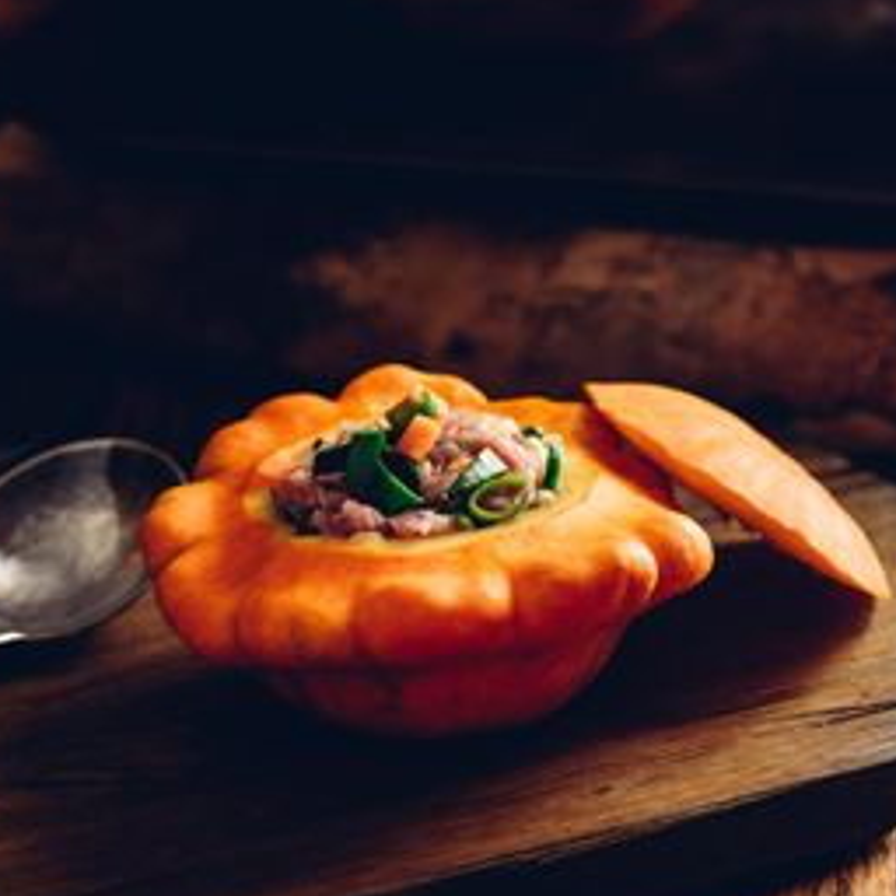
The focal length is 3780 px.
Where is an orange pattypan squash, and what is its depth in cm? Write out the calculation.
Location: (418, 593)
Edges: (152, 572), (705, 572)
Apparent span = 705 - 152 = 553 px
Real span ≈ 11.2 cm
Depth = focal length * real span / apparent span = 3780 * 11.2 / 553 = 76.6 cm
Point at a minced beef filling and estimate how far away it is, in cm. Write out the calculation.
Location: (421, 474)
Edges: (271, 495), (561, 456)
Apparent span = sqrt((561 - 271)^2 + (495 - 456)^2) = 293 px
Real span ≈ 6.1 cm
Depth = focal length * real span / apparent span = 3780 * 6.1 / 293 = 78.7 cm
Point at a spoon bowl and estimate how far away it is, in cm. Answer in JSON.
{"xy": [57, 540], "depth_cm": 85.6}
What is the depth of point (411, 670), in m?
0.757
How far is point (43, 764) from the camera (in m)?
0.789
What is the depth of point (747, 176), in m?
0.943
